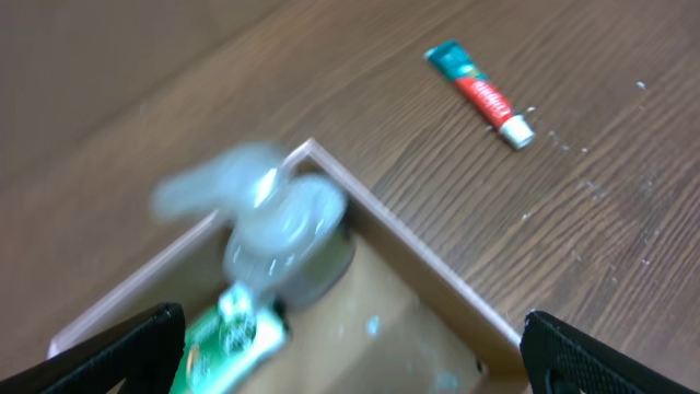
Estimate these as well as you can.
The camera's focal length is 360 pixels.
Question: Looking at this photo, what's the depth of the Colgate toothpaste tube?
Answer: Maybe 14.5 in.

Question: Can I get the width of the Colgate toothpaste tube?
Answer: The Colgate toothpaste tube: about 1.0 in.

